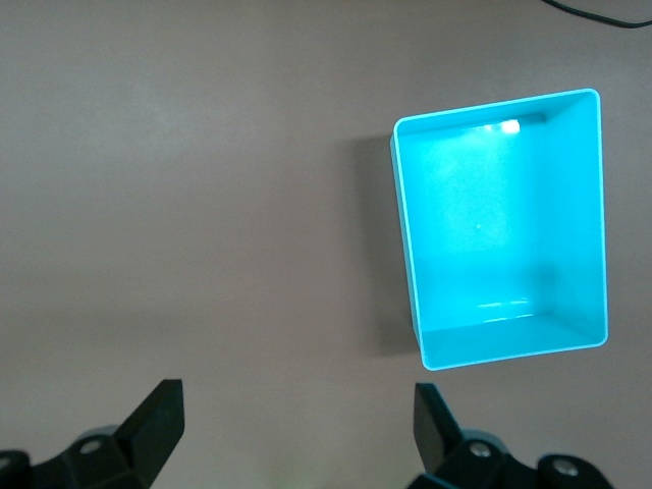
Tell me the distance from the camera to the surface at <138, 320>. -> 0.608 m
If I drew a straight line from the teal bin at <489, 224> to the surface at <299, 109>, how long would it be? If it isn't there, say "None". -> 0.323 m
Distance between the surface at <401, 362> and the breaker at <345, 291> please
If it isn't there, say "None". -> None
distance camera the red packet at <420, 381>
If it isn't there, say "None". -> None
